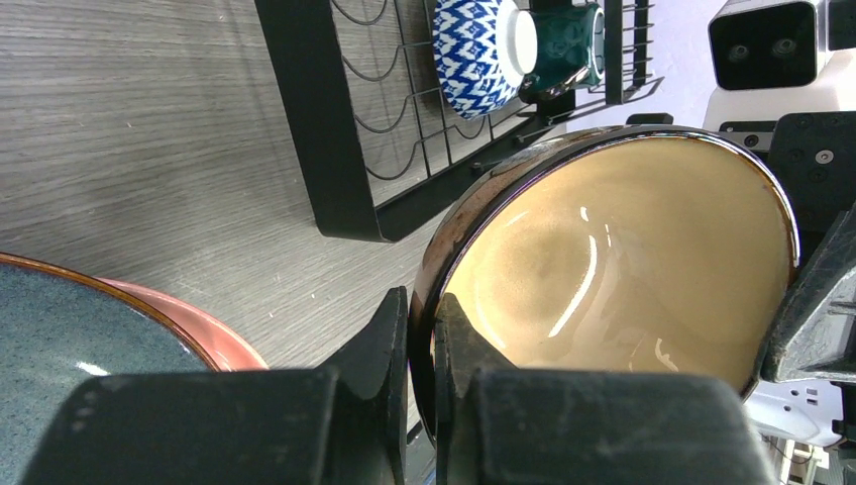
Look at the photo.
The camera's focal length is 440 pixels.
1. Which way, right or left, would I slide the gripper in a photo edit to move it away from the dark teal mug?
Left
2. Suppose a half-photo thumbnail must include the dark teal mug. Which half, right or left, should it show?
Right
